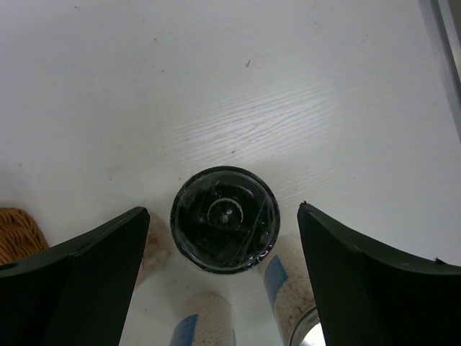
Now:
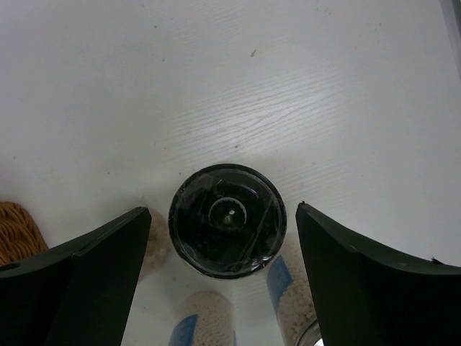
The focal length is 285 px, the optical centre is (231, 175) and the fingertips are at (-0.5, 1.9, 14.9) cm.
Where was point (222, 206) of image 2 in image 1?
[220, 206]
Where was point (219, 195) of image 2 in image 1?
[217, 196]
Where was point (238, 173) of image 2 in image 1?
[235, 174]
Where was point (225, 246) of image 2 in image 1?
[223, 242]
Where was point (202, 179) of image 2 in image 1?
[201, 180]
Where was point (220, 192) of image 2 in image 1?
[217, 192]
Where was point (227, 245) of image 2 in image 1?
[225, 242]
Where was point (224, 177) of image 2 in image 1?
[221, 179]
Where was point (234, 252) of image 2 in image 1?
[232, 248]
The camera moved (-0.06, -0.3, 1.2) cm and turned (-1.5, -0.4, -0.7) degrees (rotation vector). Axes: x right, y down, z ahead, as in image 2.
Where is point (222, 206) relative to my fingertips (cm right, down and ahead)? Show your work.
Same point in image 1: (220, 206)
Lens distortion: small
Without the rotation = (220, 206) rotated by (1.5, 0.4, 0.7) degrees = (222, 198)
Disparity in y = 198 − 206 = -8 px, too small to triangulate
Estimated depth ≈ 14.5 cm
Right of the camera = (x − centre x) × depth / focal length = (222 − 231) × 14.5 / 285 = -0.5 cm
Down from the camera = (y − centre y) × depth / focal length = (206 − 175) × 14.5 / 285 = 1.6 cm
From the fingertips = (right, down, depth) − fingertips = (-0.5, 1.6, 14.5) − (-0.5, 1.9, 14.9) = (0.0, -0.3, -0.4) cm
Between the fingers? yes
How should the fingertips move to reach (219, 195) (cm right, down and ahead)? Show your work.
Same point in image 1: (217, 196)
Lens distortion: small
Without the rotation = (217, 196) rotated by (1.5, 0.4, 0.7) degrees = (219, 188)
Disparity in y = 188 − 195 = -7 px, too small to triangulate
Estimated depth ≈ 14.4 cm
Right of the camera = (x − centre x) × depth / focal length = (219 − 231) × 14.4 / 285 = -0.6 cm
Down from the camera = (y − centre y) × depth / focal length = (195 − 175) × 14.4 / 285 = 1.0 cm
From the fingertips = (right, down, depth) − fingertips = (-0.6, 1.0, 14.4) − (-0.5, 1.9, 14.9) = (-0.1, -0.9, -0.5) cm
Between the fingers? yes
